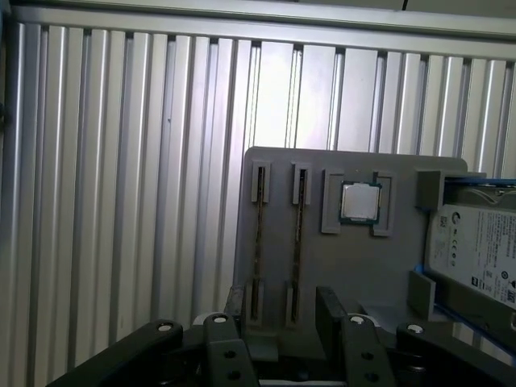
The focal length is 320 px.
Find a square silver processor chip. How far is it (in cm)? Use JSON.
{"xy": [360, 197], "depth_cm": 28.0}
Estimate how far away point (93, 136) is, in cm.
30.0
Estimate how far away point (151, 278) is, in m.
0.307
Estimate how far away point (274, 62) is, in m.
0.294
